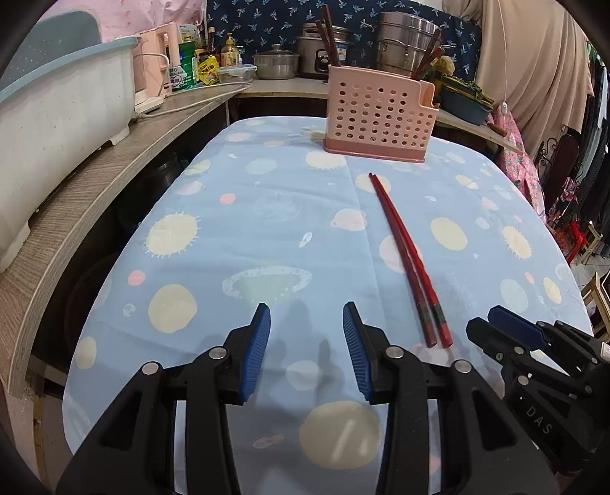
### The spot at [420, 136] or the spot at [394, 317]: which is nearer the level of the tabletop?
spot at [394, 317]

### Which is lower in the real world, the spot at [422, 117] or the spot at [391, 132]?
spot at [391, 132]

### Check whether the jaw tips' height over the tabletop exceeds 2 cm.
yes

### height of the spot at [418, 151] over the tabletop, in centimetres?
1.9

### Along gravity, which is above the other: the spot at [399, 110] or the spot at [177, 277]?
spot at [399, 110]

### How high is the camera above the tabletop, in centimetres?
16.5

